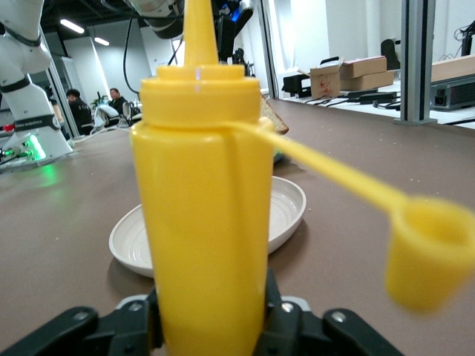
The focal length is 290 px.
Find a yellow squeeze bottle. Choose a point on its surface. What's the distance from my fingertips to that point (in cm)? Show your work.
Where the fingertips would meet: pixel (220, 283), depth ~ 16.4 cm
Yellow squeeze bottle: pixel (205, 170), depth ~ 7.7 cm
Ahead = object depth - fingertip depth = 7.7 - 16.4 = -8.7 cm
Right of the fingertips ~ 0.2 cm
Down from the fingertips ~ -6.2 cm
Distance = sqrt(ahead**2 + right**2 + down**2) = sqrt((-8.7)**2 + 0.2**2 + (-6.2)**2) = 10.7 cm
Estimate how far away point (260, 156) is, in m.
0.08
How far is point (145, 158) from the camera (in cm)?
7.9
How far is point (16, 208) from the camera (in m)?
0.51
